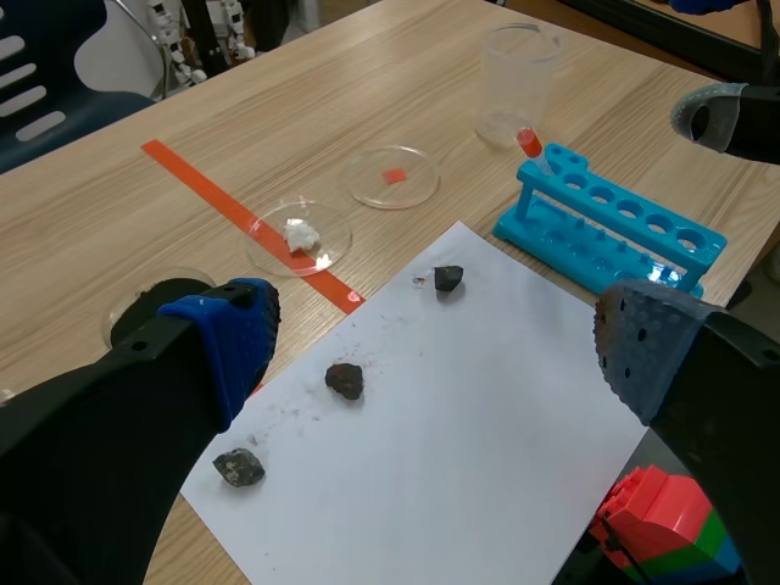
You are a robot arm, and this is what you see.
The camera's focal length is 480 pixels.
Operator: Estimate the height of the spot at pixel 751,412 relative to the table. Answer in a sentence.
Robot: Its height is 231 mm.
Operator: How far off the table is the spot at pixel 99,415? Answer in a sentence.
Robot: Its height is 238 mm.
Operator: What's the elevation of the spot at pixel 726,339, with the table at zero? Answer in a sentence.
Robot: It's 235 mm up.
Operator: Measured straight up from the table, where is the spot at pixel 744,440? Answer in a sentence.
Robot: Its height is 226 mm.
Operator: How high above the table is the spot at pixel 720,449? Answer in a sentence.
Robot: It's 220 mm up.
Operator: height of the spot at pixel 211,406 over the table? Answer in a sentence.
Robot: Its height is 211 mm.
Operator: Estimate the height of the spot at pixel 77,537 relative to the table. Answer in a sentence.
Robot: Its height is 230 mm.
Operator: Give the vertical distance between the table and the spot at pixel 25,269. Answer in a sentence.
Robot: It's 0 mm up.
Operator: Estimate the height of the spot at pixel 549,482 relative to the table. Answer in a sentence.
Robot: Its height is 0 mm.
